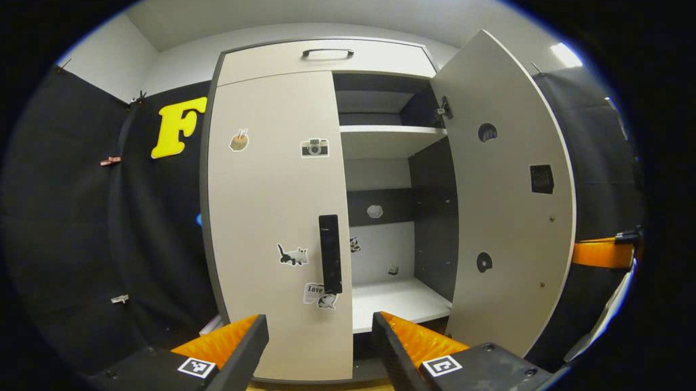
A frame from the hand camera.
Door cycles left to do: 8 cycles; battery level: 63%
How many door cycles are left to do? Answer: There are 8 cycles left to do.
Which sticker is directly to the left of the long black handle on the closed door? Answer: A cat sticker is directly to the left of the long black handle.
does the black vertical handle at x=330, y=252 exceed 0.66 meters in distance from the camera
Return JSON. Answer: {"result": false}
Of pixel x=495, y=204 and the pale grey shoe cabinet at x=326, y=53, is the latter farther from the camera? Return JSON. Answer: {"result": true}
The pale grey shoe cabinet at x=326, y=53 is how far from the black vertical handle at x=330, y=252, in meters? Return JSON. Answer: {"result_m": 0.484}
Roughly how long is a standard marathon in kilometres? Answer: About 42 kilometres
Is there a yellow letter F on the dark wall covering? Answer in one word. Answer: Yes
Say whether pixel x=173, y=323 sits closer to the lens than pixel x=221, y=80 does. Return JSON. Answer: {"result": false}
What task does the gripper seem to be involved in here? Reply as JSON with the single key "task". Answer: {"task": "opening or closing a cabinet door"}
